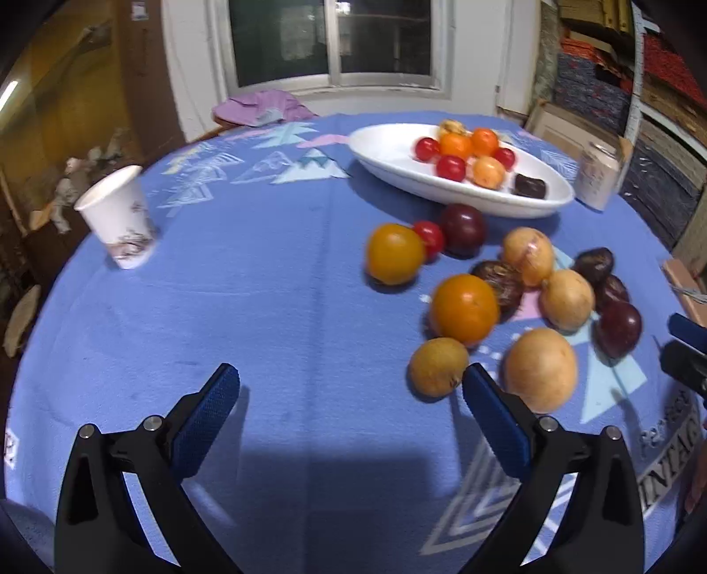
> Between point (x=501, y=98) and point (x=480, y=320), which is at greater depth? Reply in plain English.
It would be point (x=501, y=98).
> Could you check which is nearer to the camera, point (x=429, y=283) or point (x=436, y=422)? Reply in plain English.
Should be point (x=436, y=422).
> Does point (x=524, y=371) appear deeper in the image than point (x=423, y=145)? Yes or no?
No
> Find the distance between point (x=576, y=309) and the camera. Reply in plain English.
Approximately 12.5 cm.
